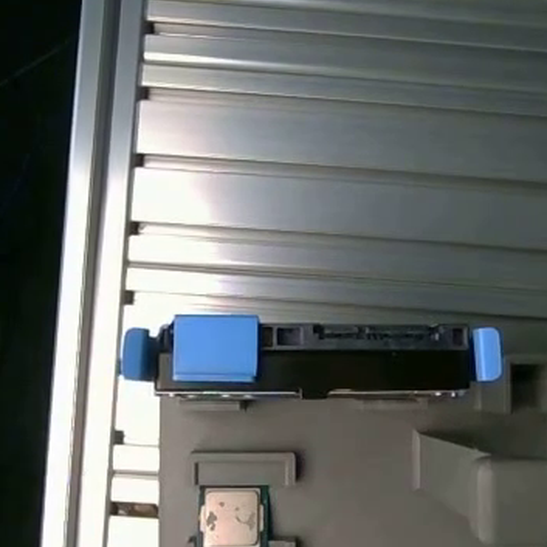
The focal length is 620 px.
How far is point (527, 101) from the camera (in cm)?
35.9
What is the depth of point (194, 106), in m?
0.353
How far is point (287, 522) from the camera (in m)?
0.339
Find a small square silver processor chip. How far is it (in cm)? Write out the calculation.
Position in the image: (231, 518)
Edges: (200, 519), (262, 519)
Span in pixels = 262 - 200 = 62 px
Real span ~ 3.3 cm
Distance = focal length * real span / span in pixels = 620 * 3.3 / 62 = 33.0 cm
